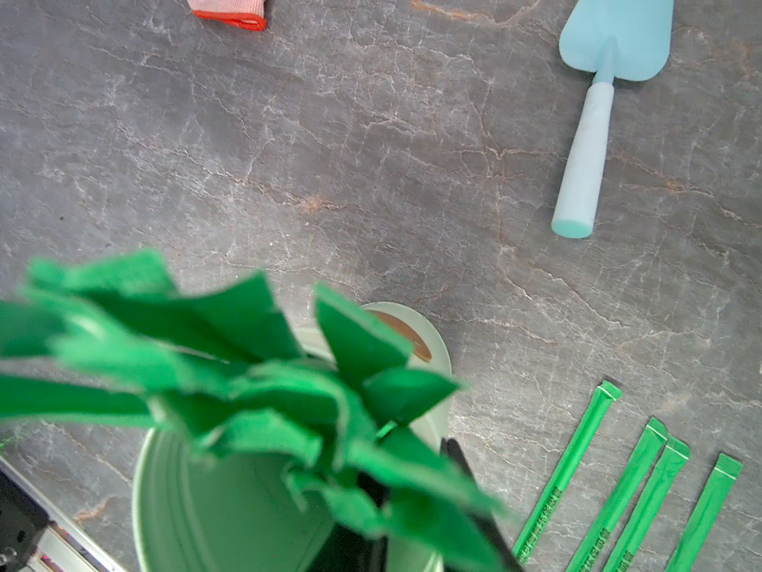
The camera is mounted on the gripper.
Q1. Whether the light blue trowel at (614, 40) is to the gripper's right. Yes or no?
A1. yes

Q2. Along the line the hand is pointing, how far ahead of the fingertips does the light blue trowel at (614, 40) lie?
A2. The light blue trowel at (614, 40): 21.3 centimeters.

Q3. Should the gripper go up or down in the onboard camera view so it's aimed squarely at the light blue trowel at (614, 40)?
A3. Nudge it up.

